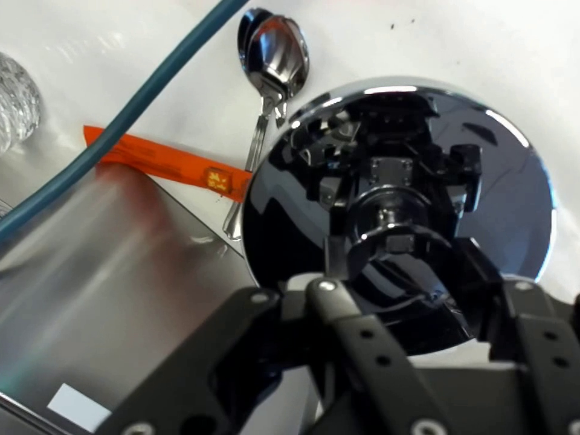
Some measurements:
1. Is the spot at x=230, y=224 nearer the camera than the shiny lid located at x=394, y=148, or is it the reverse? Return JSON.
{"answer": "shiny lid located at x=394, y=148"}
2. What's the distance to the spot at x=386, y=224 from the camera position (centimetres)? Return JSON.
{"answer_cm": 16.4}
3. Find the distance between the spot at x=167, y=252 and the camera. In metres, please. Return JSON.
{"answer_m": 0.299}
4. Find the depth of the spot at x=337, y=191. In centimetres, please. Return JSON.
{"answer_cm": 18.2}
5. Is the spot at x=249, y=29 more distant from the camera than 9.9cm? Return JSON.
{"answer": true}
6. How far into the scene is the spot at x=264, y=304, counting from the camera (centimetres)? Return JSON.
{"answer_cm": 11.5}
